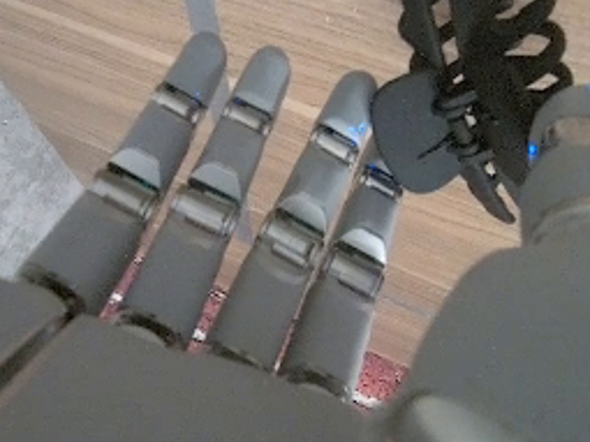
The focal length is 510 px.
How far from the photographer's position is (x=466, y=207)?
0.327m

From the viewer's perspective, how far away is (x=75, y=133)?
47.1 cm

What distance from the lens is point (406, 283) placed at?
1.560 feet

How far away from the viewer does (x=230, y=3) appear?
0.250 m

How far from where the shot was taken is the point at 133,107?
0.384m

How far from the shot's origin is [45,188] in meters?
0.543

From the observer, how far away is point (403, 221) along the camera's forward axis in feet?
1.218

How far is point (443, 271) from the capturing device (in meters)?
0.422
